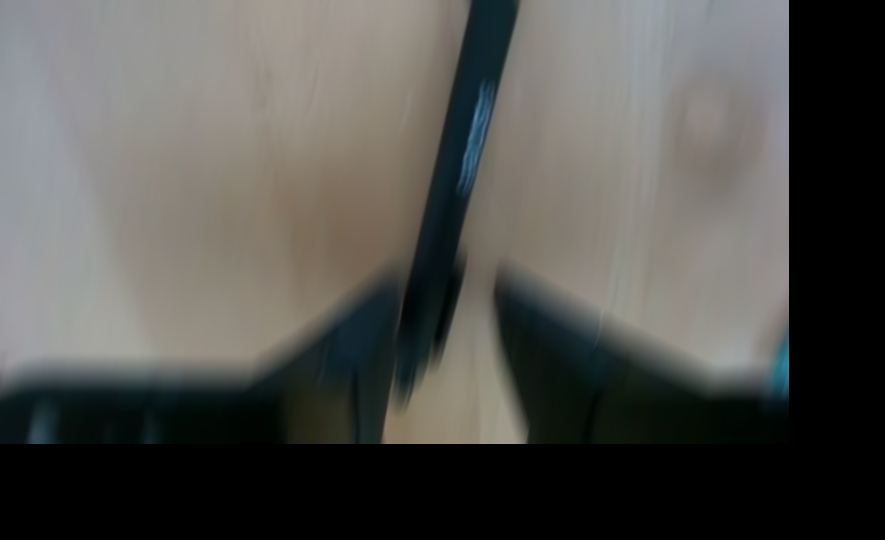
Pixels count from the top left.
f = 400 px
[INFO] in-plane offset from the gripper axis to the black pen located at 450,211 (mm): right by 2, up by 27
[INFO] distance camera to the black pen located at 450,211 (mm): 92
